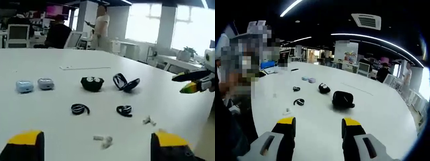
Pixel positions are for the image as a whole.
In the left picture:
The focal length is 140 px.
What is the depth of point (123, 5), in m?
5.754
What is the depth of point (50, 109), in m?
0.301
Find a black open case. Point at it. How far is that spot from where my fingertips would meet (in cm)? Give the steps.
Where the fingertips would meet: pixel (94, 121), depth ≈ 12.4 cm
Black open case: pixel (92, 84), depth ≈ 43.5 cm
Forward = object depth - fingertip depth = 43.5 - 12.4 = 31.1 cm
Right of the fingertips ≈ -1.3 cm
Down from the fingertips ≈ 0.1 cm
Total distance = √(forward² + right² + down²) = √(31.1² + (-1.3)² + 0.1²) = 31.1 cm
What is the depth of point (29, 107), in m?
0.290
